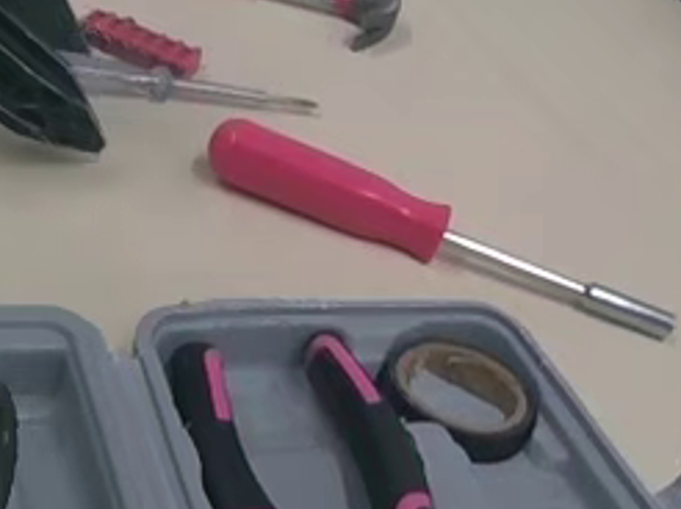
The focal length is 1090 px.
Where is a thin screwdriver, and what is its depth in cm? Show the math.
Pixel: (256, 159)
Endpoints: (210, 142), (673, 327)
Size in the image = sqrt((673 - 210)**2 + (327 - 142)**2) = 499 px
True size ~ 17.1 cm
Depth = focal length * true size / size in the image = 1090 * 17.1 / 499 = 37.4 cm
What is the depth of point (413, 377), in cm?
30.3
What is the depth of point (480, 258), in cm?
38.3
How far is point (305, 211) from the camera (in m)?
0.370
